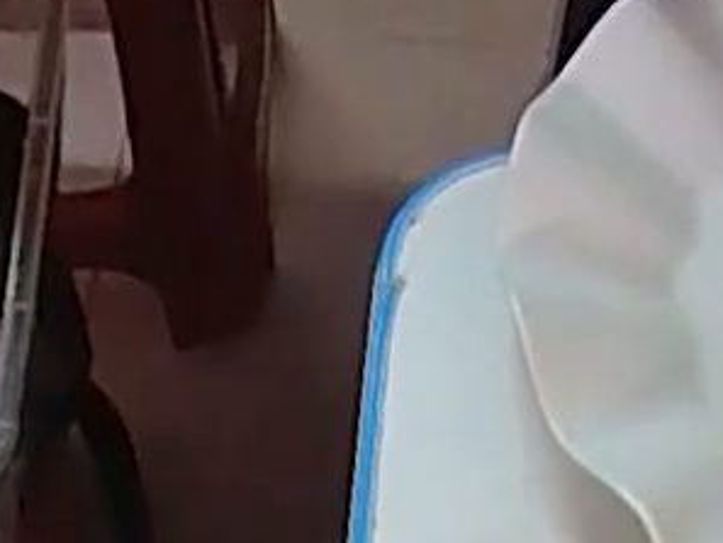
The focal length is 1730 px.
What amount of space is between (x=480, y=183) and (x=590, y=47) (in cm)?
4.3

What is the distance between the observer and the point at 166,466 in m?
1.066

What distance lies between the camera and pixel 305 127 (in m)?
1.275

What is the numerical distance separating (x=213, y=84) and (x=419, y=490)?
2.436 feet

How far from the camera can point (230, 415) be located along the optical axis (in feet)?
3.534

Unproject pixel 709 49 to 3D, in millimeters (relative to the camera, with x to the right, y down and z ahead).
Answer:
(84, -54, 413)

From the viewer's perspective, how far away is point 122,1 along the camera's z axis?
95.9 cm

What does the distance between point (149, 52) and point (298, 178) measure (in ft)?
0.937

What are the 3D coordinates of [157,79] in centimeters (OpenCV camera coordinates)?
(-12.2, -11.5, 104.0)

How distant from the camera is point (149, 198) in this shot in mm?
1156

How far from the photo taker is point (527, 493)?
0.349 meters

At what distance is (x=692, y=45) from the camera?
0.412 meters

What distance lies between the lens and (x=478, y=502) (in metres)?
0.351

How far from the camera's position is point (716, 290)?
0.384m

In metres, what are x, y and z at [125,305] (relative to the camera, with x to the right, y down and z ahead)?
(-0.151, 0.022, 1.121)
